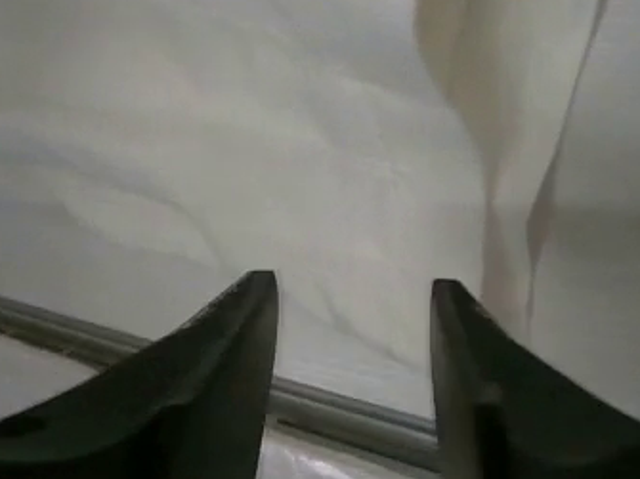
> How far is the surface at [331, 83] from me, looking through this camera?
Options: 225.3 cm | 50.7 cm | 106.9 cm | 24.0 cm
24.0 cm
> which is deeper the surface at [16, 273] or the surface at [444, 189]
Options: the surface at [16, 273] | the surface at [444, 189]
the surface at [16, 273]
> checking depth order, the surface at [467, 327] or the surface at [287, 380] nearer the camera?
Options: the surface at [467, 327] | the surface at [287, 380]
the surface at [467, 327]
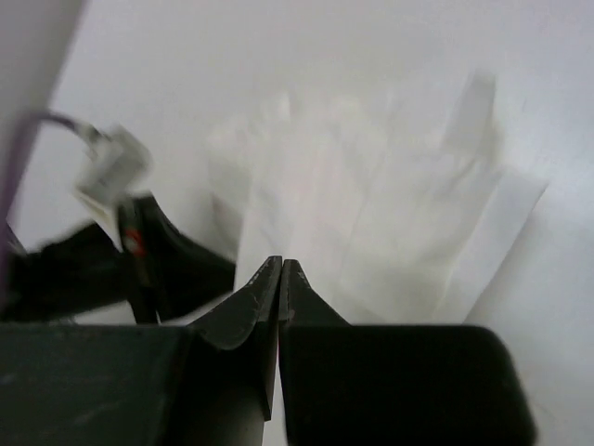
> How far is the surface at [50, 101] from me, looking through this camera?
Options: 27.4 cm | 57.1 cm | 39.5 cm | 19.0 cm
57.1 cm
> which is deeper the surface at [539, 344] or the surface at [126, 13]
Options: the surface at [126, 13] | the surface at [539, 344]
the surface at [126, 13]
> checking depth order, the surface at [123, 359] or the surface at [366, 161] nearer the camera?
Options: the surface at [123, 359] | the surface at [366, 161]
the surface at [123, 359]
